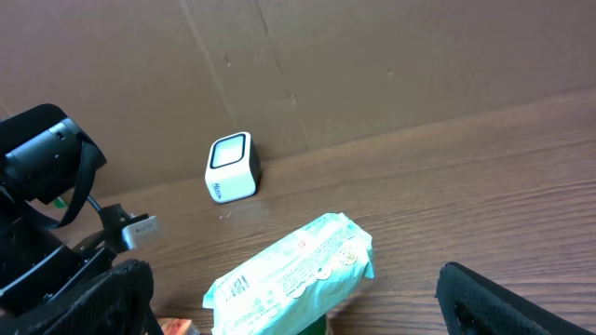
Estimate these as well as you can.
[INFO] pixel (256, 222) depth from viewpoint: 471 millimeters
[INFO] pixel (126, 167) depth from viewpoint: 792 millimeters
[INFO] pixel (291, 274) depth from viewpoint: 205 millimeters
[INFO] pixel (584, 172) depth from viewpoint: 338 millimeters
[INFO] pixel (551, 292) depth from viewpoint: 239 millimeters
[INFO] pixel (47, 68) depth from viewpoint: 690 millimeters
